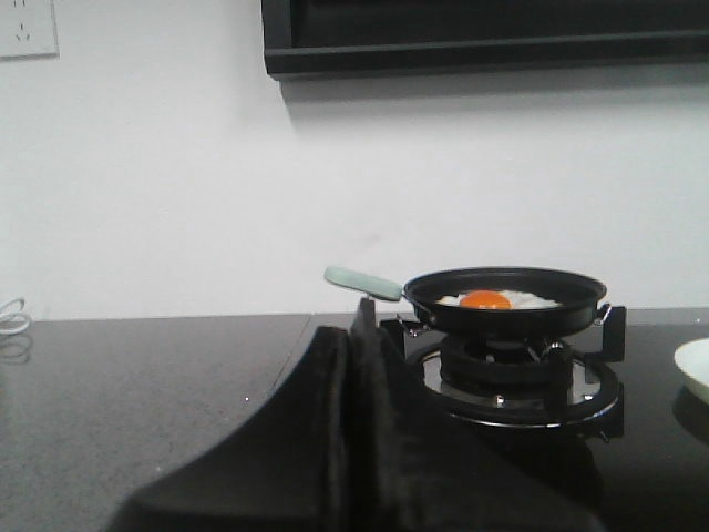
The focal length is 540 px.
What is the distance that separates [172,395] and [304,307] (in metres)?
0.288

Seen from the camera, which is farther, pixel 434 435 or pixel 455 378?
pixel 455 378

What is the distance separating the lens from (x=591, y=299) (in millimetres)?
408

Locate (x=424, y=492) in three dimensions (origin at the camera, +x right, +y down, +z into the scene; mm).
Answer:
(8, 28, 60)

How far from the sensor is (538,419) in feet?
1.277

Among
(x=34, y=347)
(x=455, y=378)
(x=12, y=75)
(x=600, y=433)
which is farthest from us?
(x=12, y=75)

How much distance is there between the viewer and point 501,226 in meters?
0.730

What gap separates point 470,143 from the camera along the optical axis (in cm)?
71.6

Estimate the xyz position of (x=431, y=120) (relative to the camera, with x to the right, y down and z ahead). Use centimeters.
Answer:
(10.0, -15.9, 71.5)

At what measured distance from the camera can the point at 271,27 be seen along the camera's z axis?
67.4 cm

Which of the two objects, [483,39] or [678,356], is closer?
[678,356]

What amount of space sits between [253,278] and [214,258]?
2.39 inches

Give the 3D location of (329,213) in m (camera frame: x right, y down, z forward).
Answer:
(-0.035, -0.038, 0.741)

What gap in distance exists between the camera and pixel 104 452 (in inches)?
15.45

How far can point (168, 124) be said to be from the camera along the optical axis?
737mm

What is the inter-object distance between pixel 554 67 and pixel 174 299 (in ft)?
1.953

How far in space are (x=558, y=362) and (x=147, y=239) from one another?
57.5 cm

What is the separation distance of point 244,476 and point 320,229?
0.685m

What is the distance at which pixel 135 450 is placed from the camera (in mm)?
392

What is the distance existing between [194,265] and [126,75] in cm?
26.9

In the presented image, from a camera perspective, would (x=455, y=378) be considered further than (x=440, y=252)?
No

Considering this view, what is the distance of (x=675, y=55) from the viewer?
670 millimetres

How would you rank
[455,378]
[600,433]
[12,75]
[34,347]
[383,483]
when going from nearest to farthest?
[383,483] < [600,433] < [455,378] < [34,347] < [12,75]
